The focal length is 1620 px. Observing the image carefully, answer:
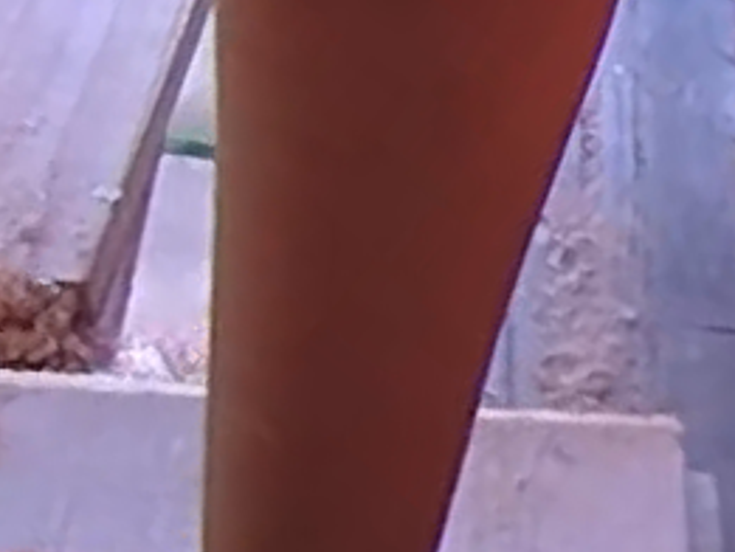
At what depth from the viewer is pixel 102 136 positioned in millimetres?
684

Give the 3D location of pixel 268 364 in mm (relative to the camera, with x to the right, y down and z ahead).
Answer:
(-20, 18, 324)

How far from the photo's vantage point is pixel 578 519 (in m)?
0.510

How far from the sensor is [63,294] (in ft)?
2.024

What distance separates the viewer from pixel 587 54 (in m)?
0.345

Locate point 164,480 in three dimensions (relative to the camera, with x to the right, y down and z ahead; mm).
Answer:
(-65, 65, 517)

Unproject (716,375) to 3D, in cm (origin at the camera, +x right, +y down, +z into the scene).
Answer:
(13.1, 3.7, 62.9)

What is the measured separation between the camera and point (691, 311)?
25.50 inches

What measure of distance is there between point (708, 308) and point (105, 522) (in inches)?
10.50

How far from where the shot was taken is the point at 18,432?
0.530 m

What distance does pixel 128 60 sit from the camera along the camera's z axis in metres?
0.722

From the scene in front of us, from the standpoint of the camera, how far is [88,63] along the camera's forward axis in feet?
2.355

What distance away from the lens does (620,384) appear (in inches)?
24.60
